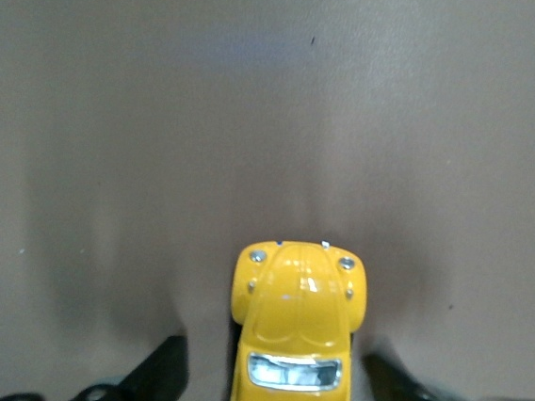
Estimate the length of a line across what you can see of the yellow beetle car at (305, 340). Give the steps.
Actual size ≈ 3.4 cm
Endpoints: (240, 338), (351, 342)
Size in pixels = √((351 − 240)² + (342 − 338)²) = 111 px
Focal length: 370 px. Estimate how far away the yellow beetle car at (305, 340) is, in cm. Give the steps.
Depth = focal length × actual size ÷ size in pixels = 370 × 3.4 ÷ 111 = 11.3 cm
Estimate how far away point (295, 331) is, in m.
0.11
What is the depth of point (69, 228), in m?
0.14
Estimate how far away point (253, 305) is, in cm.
11.3
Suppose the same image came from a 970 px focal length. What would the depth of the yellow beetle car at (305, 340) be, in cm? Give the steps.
Depth = focal length × actual size ÷ size in pixels = 970 × 3.4 ÷ 111 = 29.7 cm
